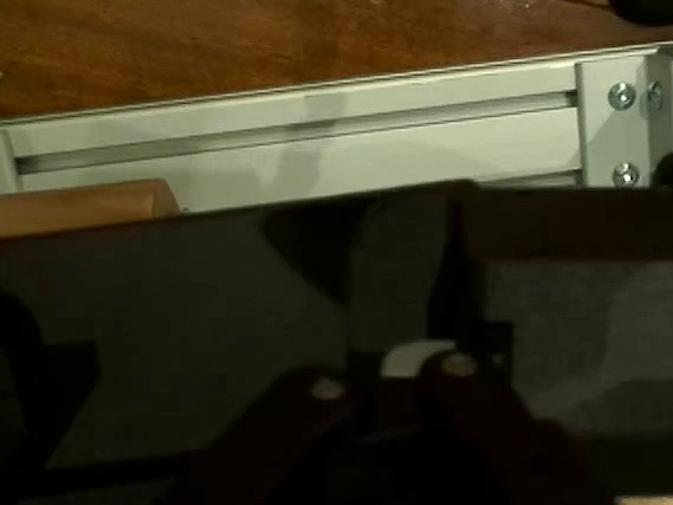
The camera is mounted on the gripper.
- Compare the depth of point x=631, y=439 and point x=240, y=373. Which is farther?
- Point x=240, y=373
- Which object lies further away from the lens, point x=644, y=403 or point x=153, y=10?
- Point x=153, y=10
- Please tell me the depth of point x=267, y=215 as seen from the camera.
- 20.4 centimetres
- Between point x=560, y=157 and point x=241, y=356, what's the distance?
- 26.1 centimetres
